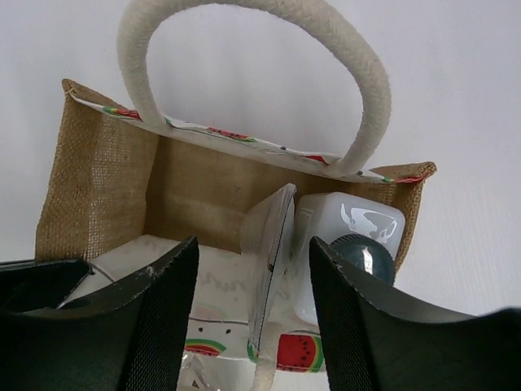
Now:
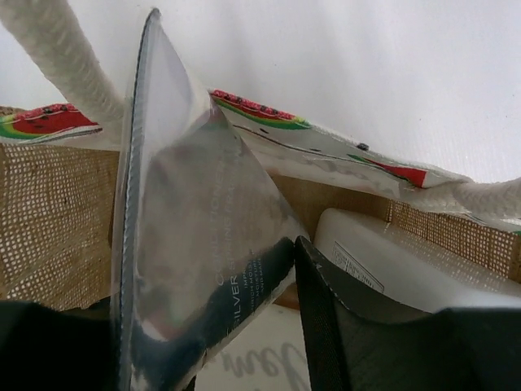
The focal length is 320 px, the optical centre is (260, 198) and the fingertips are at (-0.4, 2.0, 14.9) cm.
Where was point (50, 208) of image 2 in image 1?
[117, 158]
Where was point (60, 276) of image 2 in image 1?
[117, 204]
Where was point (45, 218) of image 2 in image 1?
[114, 163]
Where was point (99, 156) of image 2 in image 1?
[146, 139]
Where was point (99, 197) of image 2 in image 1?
[143, 164]
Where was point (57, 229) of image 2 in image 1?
[119, 172]
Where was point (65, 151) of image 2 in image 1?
[129, 127]
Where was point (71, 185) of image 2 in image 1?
[129, 148]
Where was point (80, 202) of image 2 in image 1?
[133, 161]
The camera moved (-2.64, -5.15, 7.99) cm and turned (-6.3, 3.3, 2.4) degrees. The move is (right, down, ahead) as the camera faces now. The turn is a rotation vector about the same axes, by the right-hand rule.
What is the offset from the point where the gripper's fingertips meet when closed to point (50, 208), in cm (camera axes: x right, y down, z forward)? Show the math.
In image 1: (117, 158)
Lens distortion: small
Without the rotation = (117, 158) rotated by (6.3, -3.3, -2.4) degrees = (89, 127)
Shift in y = 127 − 208 = -81 px
Pixels from centre = 127 − 198 = -71 px
Depth = (focal length × move down − pixels from centre × move ahead) ÷ shift = (320 × (-5.15) − (-71) × 7.99) ÷ (-81) = (-1648 − (-567.29)) ÷ (-81) = -1080.71 ÷ (-81) = 13.3 cm
Right of the camera ≈ -8.9 cm
Down from the camera ≈ 0.5 cm
Offset = (right, down, depth) − fingertips = (-8.9, 0.5, 13.3) − (-0.4, 2.0, 14.9) = (-8.5, -1.5, -1.6) cm
Between the fingers? no
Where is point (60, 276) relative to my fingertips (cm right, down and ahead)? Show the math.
In image 1: (117, 204)
Lens distortion: small
Without the rotation = (117, 204) rotated by (6.3, -3.3, -2.4) degrees = (93, 175)
Shift in y = 175 − 276 = -101 px
Pixels from centre = 175 − 198 = -23 px
Depth = (focal length × move down − pixels from centre × move ahead) ÷ shift = (320 × (-5.15) − (-23) × 7.99) ÷ (-101) = (-1648 − (-183.77)) ÷ (-101) = -1464.23 ÷ (-101) = 14.5 cm
Right of the camera = (x − centre x) × depth ÷ focal length = (60 − 260) × 14.5 ÷ 320 = -9.1 cm
Down from the camera = (y − centre y) × depth ÷ focal length = (276 − 198) × 14.5 ÷ 320 = 3.5 cm
Offset = (right, down, depth) − fingertips = (-9.1, 3.5, 14.5) − (-0.4, 2.0, 14.9) = (-8.7, 1.5, -0.4) cm
Between the fingers? no
